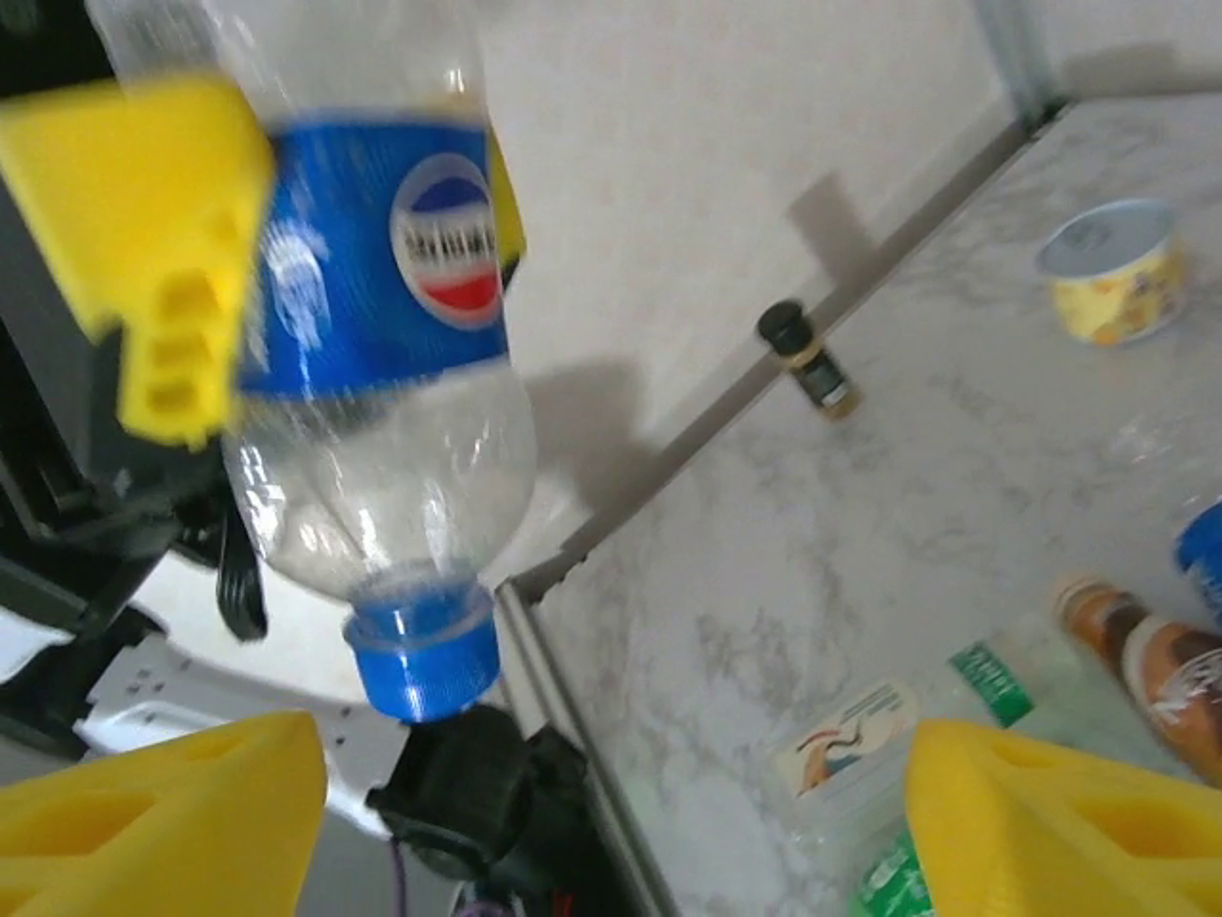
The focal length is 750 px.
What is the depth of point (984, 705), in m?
0.358
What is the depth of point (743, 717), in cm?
48.9
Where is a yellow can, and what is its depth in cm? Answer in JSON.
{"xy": [1114, 266], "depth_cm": 46.0}
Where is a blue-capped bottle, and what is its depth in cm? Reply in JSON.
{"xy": [379, 453], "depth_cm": 13.1}
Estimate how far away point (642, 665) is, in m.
0.576
